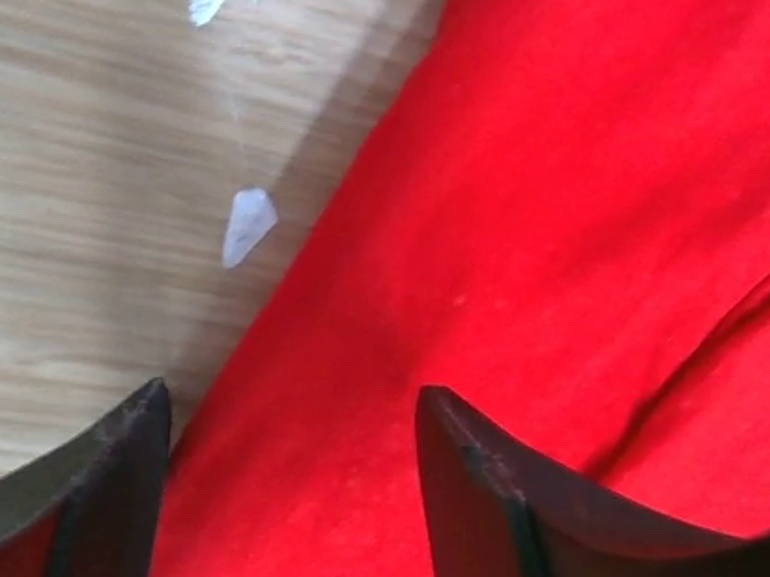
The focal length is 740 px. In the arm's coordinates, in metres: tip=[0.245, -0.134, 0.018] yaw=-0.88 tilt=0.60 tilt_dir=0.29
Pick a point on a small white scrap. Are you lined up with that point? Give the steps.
Small white scrap: pixel (251, 215)
Spot straight below the gripper: (289, 388)
Gap right in the picture ~ -0.006 m
Gap up in the picture ~ 0.038 m
Picture right, in the arm's axes = (cos(yaw), sin(yaw)) = (cos(-0.88), sin(-0.88)) = (0.637, -0.771)
Picture up, in the arm's axes = (-sin(yaw), cos(yaw)) = (0.771, 0.637)
Move = gap right * picture right + gap up * picture up = -0.006 * (0.637, -0.771) + 0.038 * (0.771, 0.637) = (0.025, 0.029) m
New position = tip + move = (0.245, -0.134) + (0.025, 0.029) = (0.270, -0.105) m
Length of the move = sqrt(0.025**2 + 0.029**2) = 0.038 m
Lined up (within 0.02 m)? 0.038 >= 0.02, so no
